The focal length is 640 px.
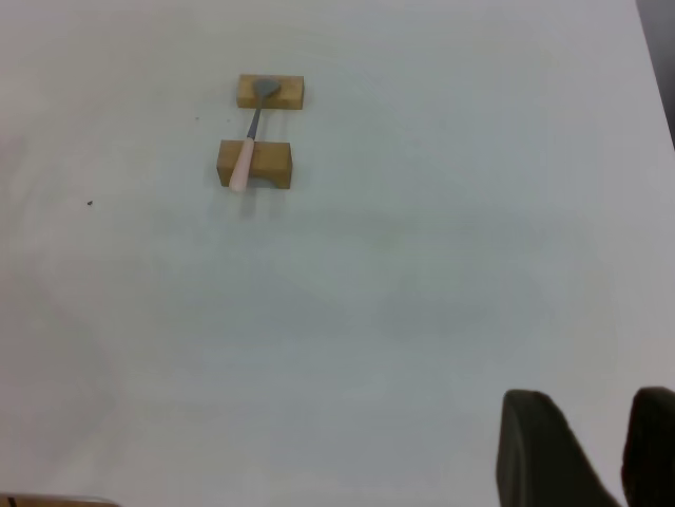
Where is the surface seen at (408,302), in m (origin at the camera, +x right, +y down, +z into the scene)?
(0.062, 0.035, 0.517)

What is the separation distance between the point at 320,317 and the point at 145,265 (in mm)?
152

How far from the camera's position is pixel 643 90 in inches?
24.67

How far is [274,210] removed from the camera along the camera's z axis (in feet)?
1.832

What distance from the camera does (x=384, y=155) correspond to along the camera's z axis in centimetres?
58.8

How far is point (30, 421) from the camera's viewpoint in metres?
0.470

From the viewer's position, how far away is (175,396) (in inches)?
18.87

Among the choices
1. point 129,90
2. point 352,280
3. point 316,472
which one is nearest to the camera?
point 316,472

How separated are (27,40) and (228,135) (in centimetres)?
24.2

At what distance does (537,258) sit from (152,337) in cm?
31.9

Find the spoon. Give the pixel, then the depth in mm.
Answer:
(244,158), 542 mm

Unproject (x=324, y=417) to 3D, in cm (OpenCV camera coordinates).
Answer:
(-0.6, 11.7, 47.3)

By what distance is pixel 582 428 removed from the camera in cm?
47.0

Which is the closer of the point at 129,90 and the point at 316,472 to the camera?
the point at 316,472

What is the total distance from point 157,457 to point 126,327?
10.6 cm

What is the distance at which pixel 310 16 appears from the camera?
2.208 ft

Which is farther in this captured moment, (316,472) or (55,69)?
(55,69)

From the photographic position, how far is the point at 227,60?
64.2 cm
